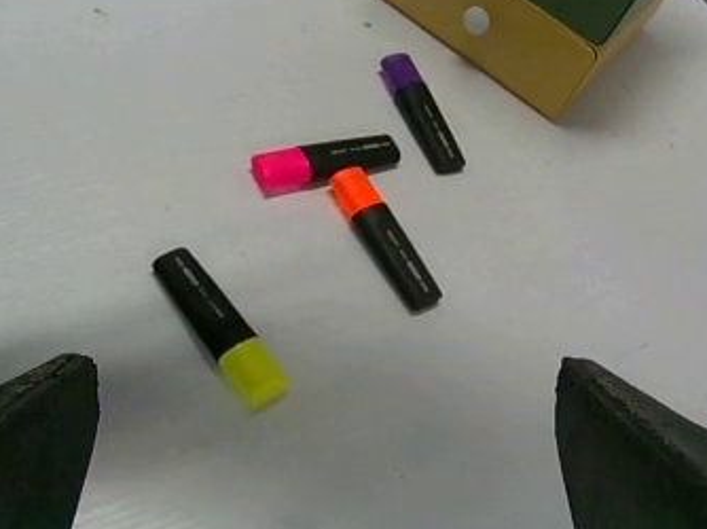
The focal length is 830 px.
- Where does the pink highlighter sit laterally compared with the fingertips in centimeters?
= 4 to the left
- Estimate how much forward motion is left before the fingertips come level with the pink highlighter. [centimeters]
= 31
